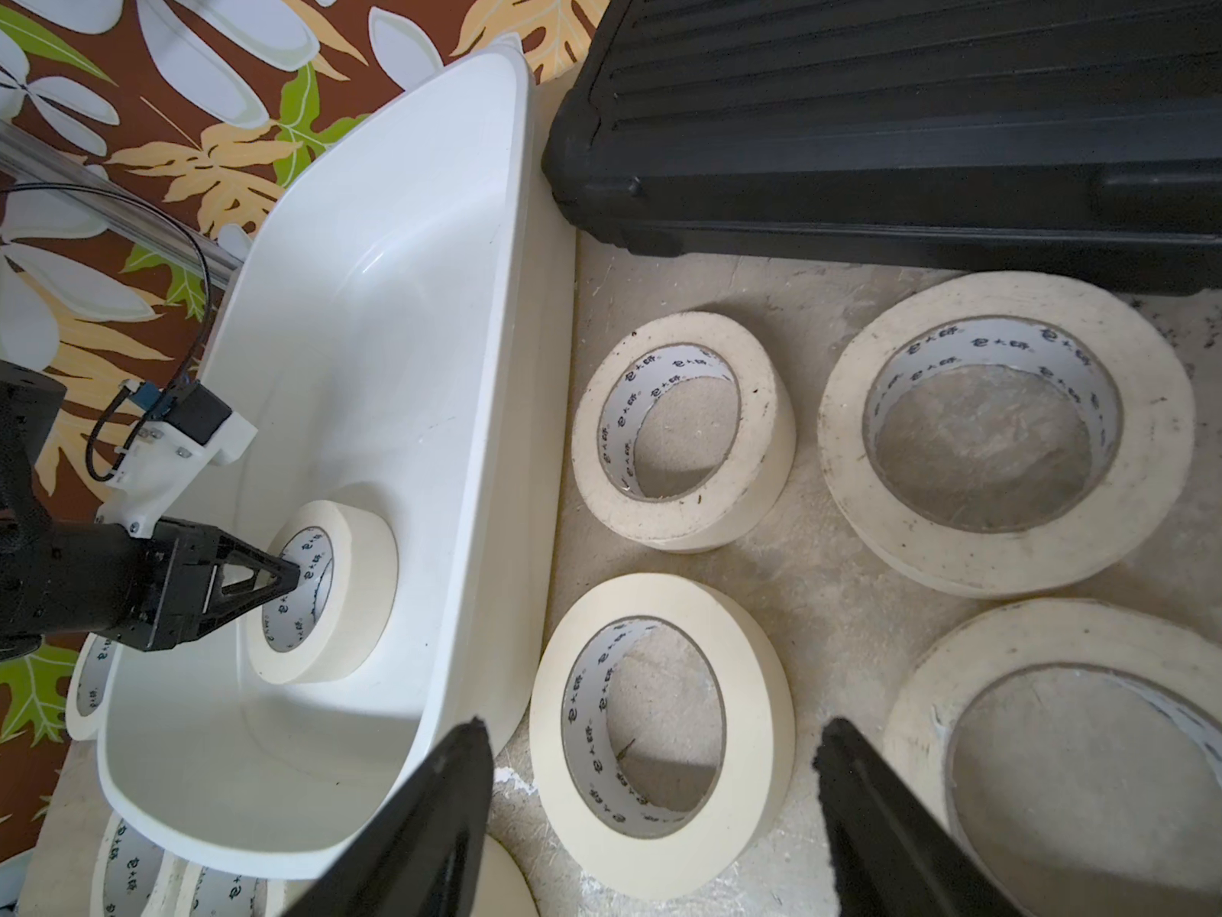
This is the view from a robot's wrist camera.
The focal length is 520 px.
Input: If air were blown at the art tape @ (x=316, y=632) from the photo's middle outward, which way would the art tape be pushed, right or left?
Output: left
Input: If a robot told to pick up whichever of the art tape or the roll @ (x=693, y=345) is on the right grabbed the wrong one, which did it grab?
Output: the art tape
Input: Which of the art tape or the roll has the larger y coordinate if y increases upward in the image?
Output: the roll
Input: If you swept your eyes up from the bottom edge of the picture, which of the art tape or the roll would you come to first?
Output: the art tape
